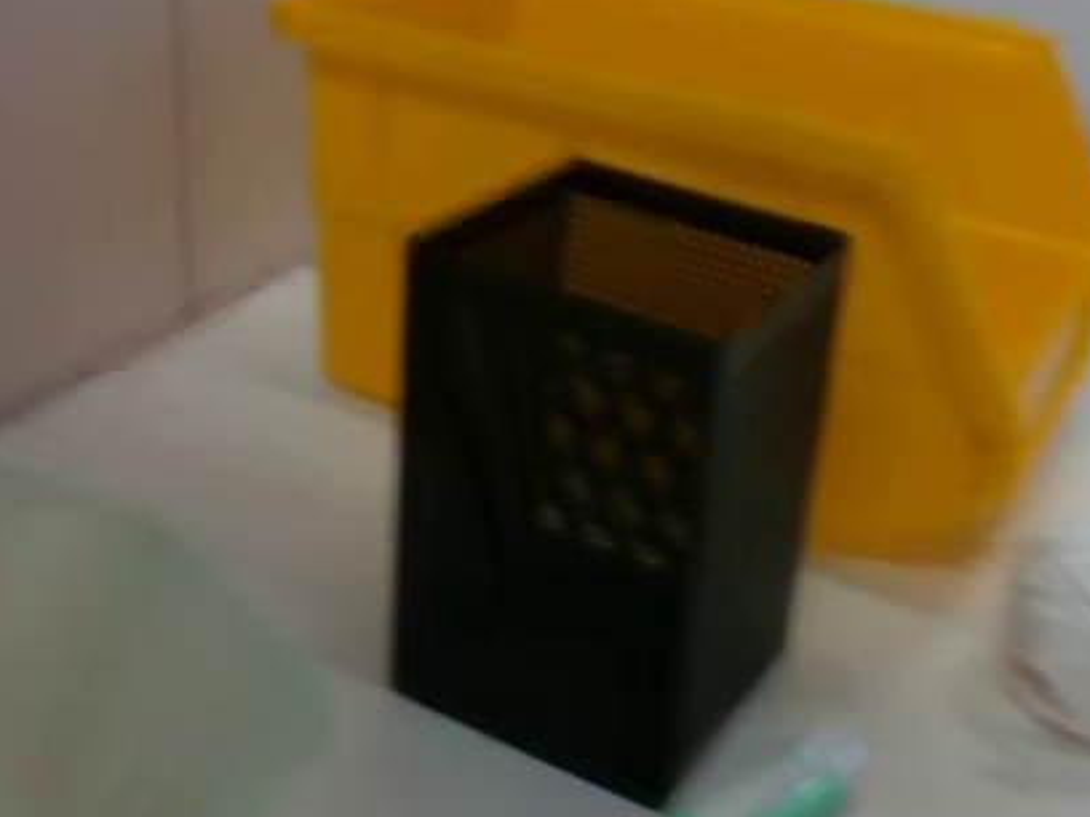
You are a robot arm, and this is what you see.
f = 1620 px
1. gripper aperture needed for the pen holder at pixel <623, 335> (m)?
It's about 0.093 m across.
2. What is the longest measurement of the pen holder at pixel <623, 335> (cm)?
13.2 cm, roughly.
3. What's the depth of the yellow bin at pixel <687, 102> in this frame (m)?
It's roughly 0.393 m from the lens.
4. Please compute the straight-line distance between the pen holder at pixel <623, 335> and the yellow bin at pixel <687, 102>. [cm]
Looks like 10.6 cm.
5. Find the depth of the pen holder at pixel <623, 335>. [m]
I'd say 0.306 m.
